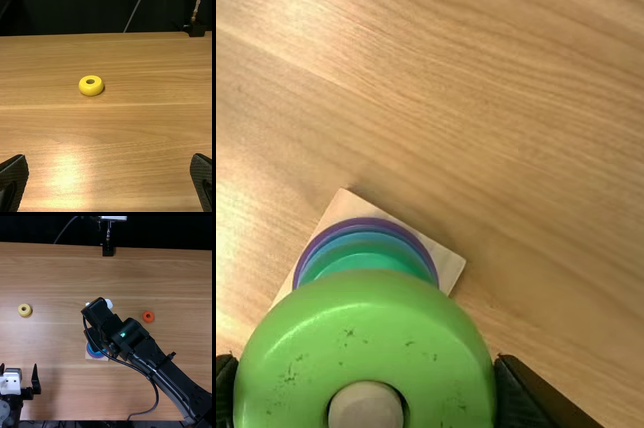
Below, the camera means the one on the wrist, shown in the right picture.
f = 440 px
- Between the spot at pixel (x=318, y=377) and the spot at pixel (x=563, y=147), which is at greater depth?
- The spot at pixel (x=563, y=147)
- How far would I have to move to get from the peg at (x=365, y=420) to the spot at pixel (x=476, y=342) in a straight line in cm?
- Approximately 2.6 centimeters
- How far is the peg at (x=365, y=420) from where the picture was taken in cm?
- Approximately 7.8 centimeters
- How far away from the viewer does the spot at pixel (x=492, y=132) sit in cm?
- Approximately 27.1 centimeters
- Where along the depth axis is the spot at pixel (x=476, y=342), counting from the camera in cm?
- Approximately 8.6 centimeters
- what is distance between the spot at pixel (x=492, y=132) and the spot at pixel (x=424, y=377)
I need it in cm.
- Approximately 21.0 centimeters
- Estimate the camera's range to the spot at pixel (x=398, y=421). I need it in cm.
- Approximately 8.0 centimeters
